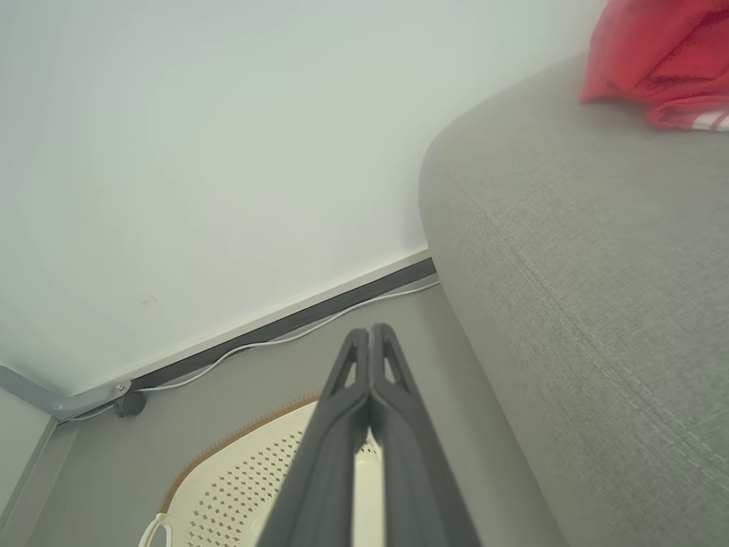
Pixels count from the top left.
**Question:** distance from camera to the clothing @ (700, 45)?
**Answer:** 22.0 centimeters

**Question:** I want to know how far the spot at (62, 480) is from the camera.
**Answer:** 78.4 centimeters

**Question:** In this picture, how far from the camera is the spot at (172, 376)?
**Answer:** 88.6 centimeters

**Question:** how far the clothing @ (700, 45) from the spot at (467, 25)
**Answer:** 40.8 centimeters

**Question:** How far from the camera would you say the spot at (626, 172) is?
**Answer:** 24.7 centimeters

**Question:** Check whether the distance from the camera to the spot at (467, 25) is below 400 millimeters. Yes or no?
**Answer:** no

